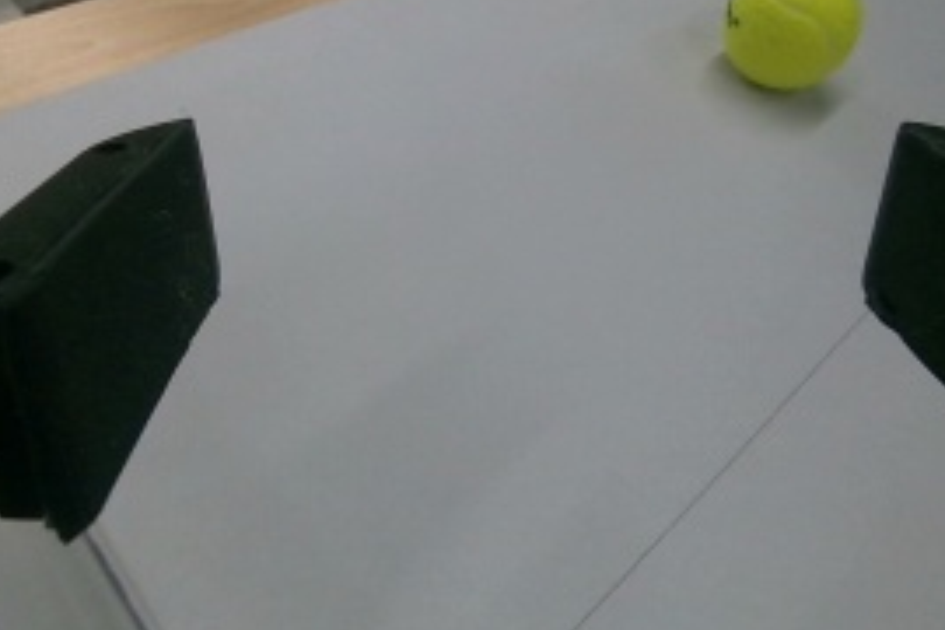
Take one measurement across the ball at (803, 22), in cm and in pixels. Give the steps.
Actual size ≈ 6.4 cm
Endpoints: (722, 22), (859, 22)
Apparent size = 859 − 722 = 137 px
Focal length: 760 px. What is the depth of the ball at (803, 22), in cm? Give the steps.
Distance = focal length × actual size ÷ apparent size = 760 × 6.4 ÷ 137 = 35.5 cm
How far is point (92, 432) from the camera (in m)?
0.071
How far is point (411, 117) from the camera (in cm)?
34.9
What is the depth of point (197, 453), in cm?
22.4
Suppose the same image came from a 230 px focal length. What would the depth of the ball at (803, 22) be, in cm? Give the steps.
Distance = focal length × actual size ÷ apparent size = 230 × 6.4 ÷ 137 = 10.7 cm
